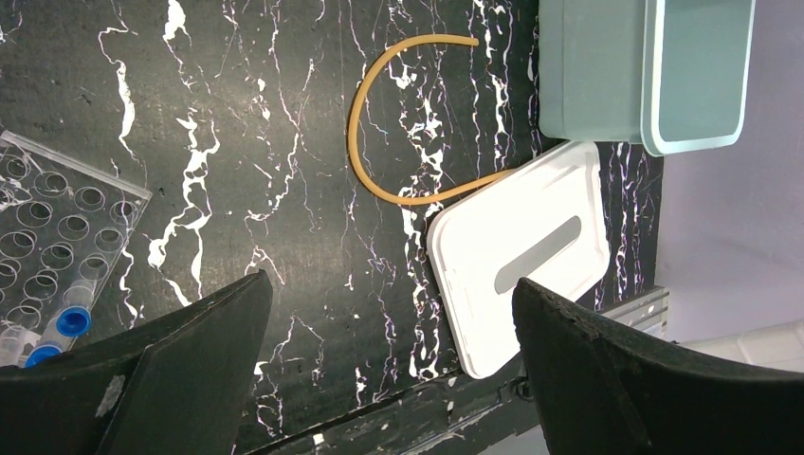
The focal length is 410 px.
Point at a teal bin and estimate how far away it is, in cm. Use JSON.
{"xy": [643, 59], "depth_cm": 36.1}
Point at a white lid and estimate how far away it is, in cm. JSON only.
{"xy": [523, 229], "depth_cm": 48.3}
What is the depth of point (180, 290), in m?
0.303
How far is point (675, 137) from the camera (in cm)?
52.7
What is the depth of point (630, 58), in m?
0.376
